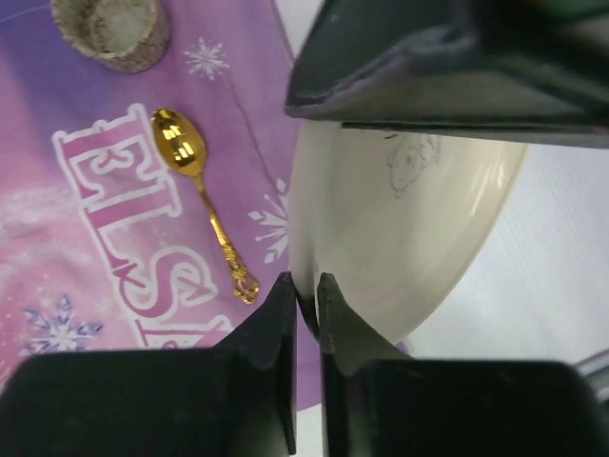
The distance of pixel <314, 407> from the plate at <409, 220> is about 0.212 meters.
Of the plate at <409, 220> and the small pot at <109, 29>, the more remote from the camera is the small pot.
The distance from the camera to the placemat at <57, 276> comes out to 0.295 meters.
Measured from the camera, pixel <314, 407> is 0.308 meters away.
In this photo, of pixel <274, 431> and pixel <194, 200>, the one closer to the camera is pixel <274, 431>.
The additional distance from the camera to pixel <237, 82>, beyond pixel <539, 416>, is 0.265 meters.
